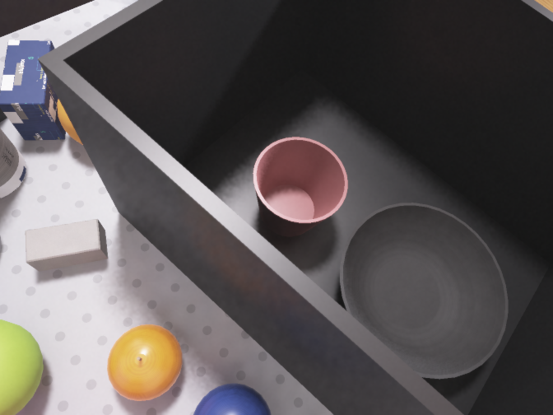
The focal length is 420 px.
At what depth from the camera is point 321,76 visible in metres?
0.525

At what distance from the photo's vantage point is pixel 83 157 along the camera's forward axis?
451 mm

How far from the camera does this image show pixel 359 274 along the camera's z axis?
426 mm

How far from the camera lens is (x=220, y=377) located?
1.257ft

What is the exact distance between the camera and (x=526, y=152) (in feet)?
1.314

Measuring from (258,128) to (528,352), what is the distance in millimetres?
362

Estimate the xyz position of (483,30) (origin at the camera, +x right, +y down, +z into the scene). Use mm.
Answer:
(176, -150, 350)

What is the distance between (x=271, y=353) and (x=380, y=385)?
0.188 metres

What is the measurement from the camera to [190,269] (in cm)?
37.1

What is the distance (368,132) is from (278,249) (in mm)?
194

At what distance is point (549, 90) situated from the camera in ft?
1.138

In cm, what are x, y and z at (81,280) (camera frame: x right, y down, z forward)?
(-18.6, 7.0, 40.0)

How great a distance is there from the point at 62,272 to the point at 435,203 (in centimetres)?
40.7

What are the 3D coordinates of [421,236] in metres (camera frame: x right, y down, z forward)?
(0.158, 0.032, 0.448)

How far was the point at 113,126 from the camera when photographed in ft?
0.730

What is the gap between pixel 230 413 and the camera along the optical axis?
0.315 meters
